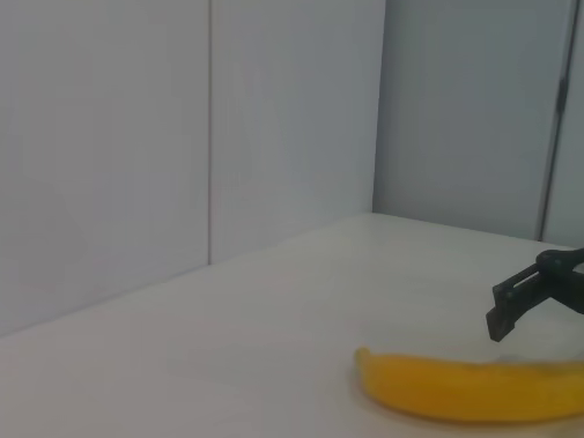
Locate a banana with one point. (464, 392)
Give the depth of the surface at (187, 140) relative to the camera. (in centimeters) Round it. 67
